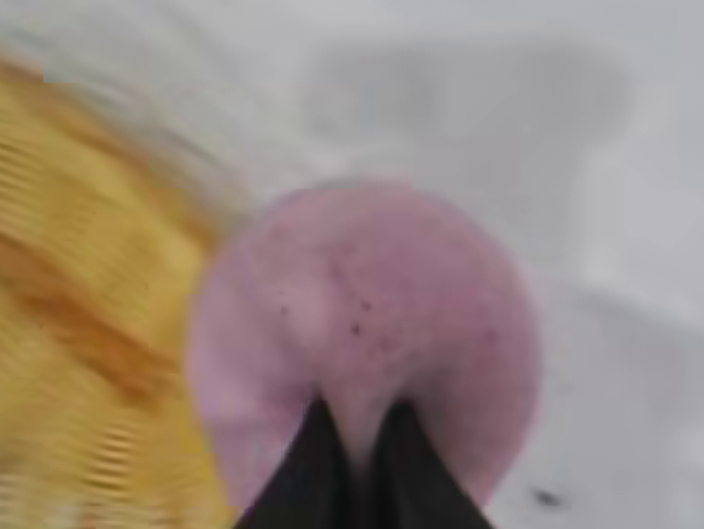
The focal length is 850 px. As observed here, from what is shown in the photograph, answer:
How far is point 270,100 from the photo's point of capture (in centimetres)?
21.4

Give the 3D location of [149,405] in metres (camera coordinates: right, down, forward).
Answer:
(-0.055, 0.038, 0.232)

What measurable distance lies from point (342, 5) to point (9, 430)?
14.7 cm

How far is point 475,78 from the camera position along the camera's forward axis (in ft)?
0.675

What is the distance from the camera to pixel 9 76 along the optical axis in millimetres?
225

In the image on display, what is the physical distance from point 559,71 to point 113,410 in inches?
5.79

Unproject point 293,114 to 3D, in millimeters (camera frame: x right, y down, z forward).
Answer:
(-15, -38, 214)

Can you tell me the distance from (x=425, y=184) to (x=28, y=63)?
0.108 meters

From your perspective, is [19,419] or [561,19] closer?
[561,19]

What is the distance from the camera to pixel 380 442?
108 mm

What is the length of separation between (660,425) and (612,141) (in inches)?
2.83

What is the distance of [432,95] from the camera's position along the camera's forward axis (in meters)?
0.208

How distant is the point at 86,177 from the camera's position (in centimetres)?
22.6

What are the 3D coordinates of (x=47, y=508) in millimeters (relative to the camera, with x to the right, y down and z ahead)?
(-85, 68, 241)

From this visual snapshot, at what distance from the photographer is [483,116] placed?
8.15 inches

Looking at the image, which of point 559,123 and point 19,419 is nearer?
point 559,123

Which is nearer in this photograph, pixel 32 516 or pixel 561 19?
pixel 561 19

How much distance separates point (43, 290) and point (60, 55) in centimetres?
6.3

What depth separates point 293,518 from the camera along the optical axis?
9.0 cm

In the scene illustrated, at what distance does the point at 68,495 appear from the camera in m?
0.239
